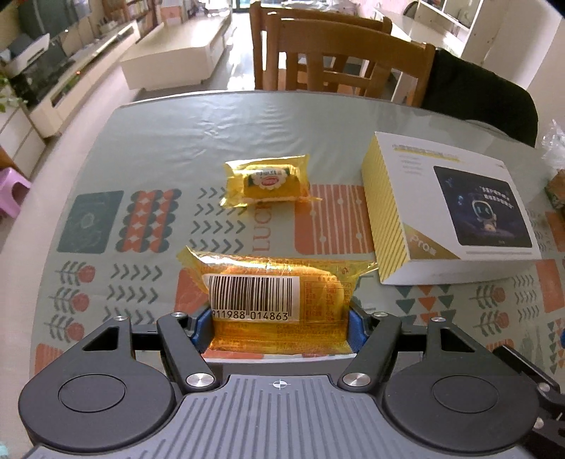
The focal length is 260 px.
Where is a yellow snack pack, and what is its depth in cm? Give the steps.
Position in the image: (269, 305)
Endpoints: (270, 353), (277, 258)
Size in the image = √((277 − 270)² + (353 − 258)²) = 95 px
Real size ≈ 4.7 cm
Depth = focal length × real size / size in the image = 260 × 4.7 / 95 = 12.9 cm
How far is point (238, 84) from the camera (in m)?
1.667
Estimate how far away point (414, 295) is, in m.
0.277
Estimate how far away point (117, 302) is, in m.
0.260
